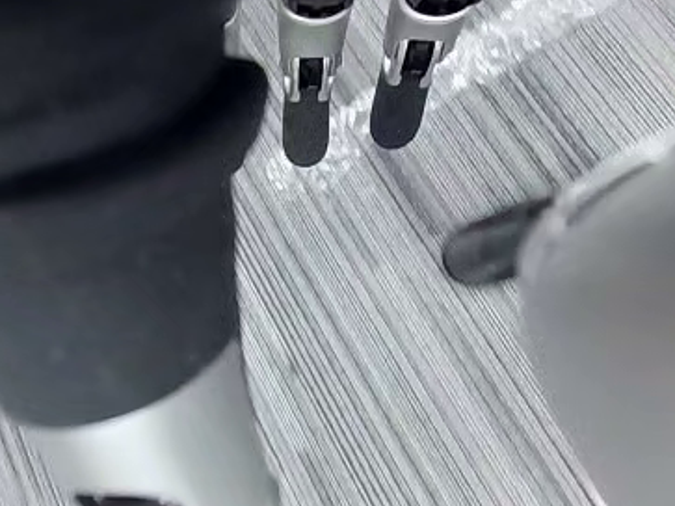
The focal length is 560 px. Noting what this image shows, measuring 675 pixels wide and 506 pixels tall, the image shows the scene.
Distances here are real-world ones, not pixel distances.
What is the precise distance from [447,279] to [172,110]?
1.662 feet

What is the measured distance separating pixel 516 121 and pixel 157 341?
0.533 metres

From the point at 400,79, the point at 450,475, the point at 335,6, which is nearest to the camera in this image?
the point at 335,6

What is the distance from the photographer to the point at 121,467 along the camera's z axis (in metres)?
0.130

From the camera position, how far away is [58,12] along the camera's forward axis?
2.96 inches

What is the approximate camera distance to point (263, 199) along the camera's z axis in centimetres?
61.7

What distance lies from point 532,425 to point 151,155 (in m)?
0.538

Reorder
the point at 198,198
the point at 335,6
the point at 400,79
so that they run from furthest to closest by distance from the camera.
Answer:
1. the point at 400,79
2. the point at 335,6
3. the point at 198,198

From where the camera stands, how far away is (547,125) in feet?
1.917

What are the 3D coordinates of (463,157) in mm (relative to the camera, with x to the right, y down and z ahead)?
(120, -94, 593)

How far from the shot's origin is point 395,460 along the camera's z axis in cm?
56.3

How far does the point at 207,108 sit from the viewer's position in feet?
0.278

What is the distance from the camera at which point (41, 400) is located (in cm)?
11.7

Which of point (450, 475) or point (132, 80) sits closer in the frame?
point (132, 80)

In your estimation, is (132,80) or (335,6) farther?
(335,6)

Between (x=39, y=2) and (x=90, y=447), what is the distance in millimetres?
98

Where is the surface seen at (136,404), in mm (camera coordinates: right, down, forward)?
(-47, 36, 126)

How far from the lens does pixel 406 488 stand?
55.9cm

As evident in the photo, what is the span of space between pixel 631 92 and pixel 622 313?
19.18 inches

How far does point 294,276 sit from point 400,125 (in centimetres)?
42.8

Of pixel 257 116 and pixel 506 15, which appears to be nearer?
pixel 257 116

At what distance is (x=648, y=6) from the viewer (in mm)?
588

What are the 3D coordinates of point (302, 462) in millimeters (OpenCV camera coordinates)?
(-37, 214, 574)
